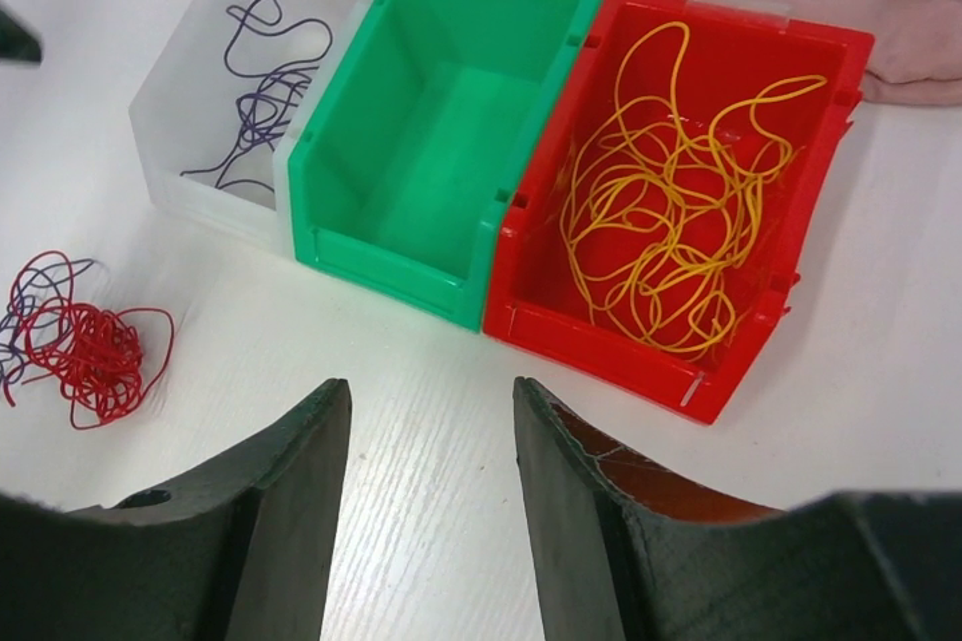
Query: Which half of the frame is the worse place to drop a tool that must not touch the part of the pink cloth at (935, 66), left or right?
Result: right
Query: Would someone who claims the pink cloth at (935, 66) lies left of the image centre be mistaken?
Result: yes
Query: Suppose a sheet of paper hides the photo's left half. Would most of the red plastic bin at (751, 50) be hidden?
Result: no
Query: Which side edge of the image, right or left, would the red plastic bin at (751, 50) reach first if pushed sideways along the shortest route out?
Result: right
